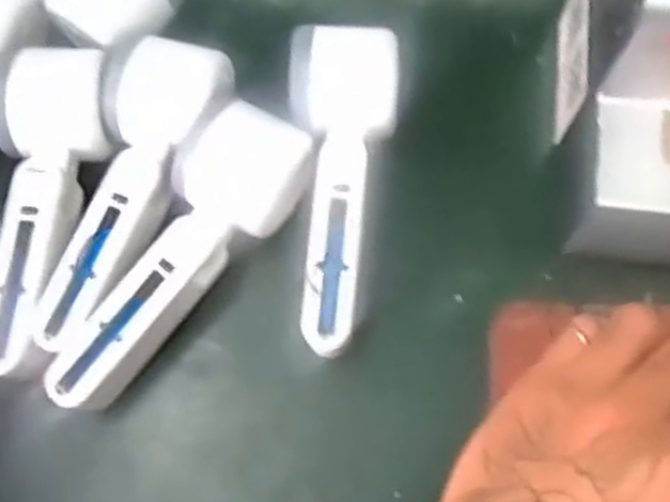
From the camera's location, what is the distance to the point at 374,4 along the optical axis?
1.500ft

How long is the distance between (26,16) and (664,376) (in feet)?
1.149

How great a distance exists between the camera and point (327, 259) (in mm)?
376

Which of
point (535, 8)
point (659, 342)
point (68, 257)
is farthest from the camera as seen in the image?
point (535, 8)

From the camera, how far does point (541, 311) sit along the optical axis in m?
0.369

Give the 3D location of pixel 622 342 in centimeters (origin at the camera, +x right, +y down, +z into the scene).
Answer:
(11.4, 3.5, 32.2)

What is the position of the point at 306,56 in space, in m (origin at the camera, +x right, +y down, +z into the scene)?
(-0.015, -0.098, 0.393)

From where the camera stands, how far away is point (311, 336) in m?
0.370

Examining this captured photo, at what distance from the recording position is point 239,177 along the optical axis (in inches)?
15.31

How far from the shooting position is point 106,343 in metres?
0.370

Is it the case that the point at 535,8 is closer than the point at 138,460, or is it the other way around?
the point at 138,460

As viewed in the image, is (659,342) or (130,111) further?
(130,111)

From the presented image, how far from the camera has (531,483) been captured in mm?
301

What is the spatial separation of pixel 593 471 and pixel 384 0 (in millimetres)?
284

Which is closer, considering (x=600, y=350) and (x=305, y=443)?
(x=600, y=350)

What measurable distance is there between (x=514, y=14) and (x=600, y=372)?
0.737ft

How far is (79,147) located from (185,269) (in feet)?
0.281

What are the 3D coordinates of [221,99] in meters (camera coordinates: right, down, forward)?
(-0.056, -0.076, 0.394)

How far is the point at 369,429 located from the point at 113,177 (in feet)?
0.565

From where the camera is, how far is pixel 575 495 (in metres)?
0.291

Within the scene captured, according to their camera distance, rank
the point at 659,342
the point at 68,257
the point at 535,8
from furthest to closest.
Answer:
the point at 535,8 > the point at 68,257 > the point at 659,342

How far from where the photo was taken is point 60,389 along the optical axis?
364 mm
